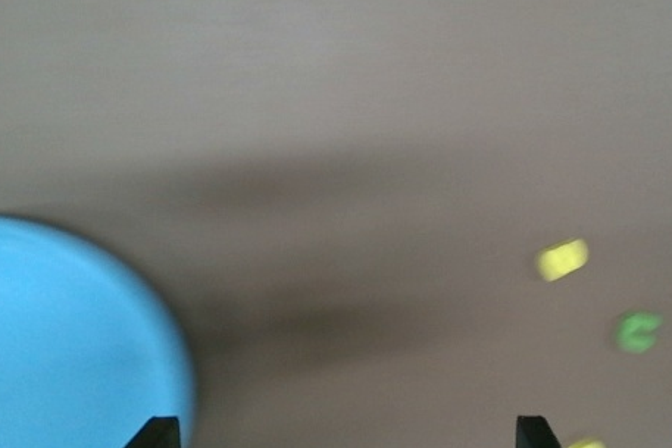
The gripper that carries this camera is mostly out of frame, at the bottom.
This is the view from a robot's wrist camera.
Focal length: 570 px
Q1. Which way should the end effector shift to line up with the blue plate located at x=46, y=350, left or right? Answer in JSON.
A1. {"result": "left"}

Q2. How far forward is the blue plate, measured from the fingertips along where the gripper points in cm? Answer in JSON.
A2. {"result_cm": 12.9}

